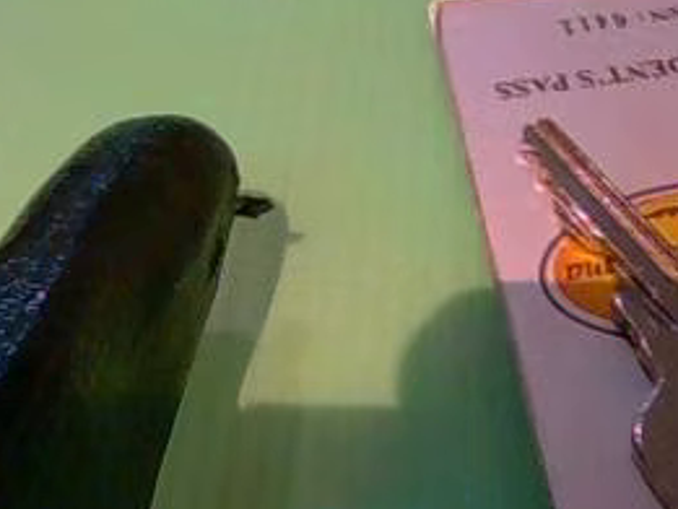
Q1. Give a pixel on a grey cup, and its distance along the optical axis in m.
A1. I can't spot any grey cup.

